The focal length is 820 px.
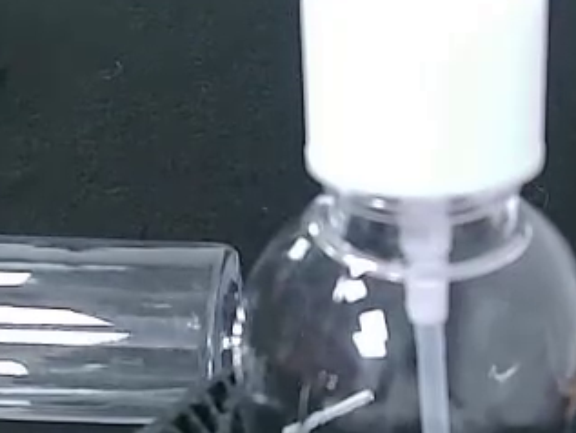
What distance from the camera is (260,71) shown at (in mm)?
282

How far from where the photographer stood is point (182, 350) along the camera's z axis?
181 millimetres

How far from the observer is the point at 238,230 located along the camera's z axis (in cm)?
23.2

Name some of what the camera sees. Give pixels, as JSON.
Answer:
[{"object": "capped bottle", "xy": [418, 322]}]

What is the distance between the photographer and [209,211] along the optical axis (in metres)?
0.238

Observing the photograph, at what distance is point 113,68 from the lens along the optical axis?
28.7 cm

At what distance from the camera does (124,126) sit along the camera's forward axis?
0.266 meters

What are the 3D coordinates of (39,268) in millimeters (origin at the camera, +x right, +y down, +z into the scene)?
(-54, 12, 189)

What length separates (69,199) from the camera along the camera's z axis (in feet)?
0.804

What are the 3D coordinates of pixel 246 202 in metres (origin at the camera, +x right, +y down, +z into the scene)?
(-0.012, -0.004, 0.239)

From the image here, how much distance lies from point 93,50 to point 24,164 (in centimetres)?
5.8

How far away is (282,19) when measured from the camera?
0.303 meters
